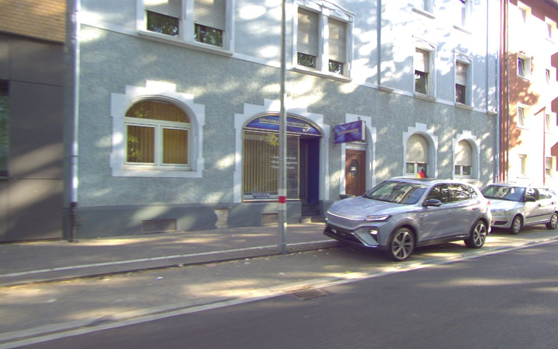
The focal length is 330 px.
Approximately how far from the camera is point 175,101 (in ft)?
28.9

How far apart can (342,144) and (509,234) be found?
5677 millimetres

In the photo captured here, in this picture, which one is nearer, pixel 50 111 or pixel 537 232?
pixel 50 111

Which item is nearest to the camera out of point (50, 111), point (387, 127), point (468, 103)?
point (50, 111)

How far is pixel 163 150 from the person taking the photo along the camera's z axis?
9.35 m

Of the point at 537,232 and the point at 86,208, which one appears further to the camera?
the point at 537,232

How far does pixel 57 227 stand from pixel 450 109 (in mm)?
15759

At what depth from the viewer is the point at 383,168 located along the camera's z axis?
12.9 metres

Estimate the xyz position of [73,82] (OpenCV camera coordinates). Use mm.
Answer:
(-4742, -2039, 7512)

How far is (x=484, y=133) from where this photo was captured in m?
16.9

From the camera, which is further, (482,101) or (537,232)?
(482,101)

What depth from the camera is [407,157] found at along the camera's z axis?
1395 centimetres

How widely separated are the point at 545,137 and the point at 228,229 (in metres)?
21.5

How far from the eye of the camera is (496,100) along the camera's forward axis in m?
17.5

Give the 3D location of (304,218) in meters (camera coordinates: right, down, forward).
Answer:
(0.84, 1.40, 10.75)

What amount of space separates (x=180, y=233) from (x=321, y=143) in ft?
18.5

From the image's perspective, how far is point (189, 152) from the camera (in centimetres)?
911

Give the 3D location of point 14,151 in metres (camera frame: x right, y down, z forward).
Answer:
(-5.58, -0.47, 6.85)

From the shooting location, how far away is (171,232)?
8278 millimetres

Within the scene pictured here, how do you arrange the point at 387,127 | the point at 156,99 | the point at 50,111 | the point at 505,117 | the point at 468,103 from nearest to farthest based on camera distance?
the point at 50,111, the point at 156,99, the point at 387,127, the point at 468,103, the point at 505,117

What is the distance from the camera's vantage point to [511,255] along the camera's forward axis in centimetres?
690

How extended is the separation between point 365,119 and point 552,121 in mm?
16483

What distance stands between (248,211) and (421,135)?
910 centimetres
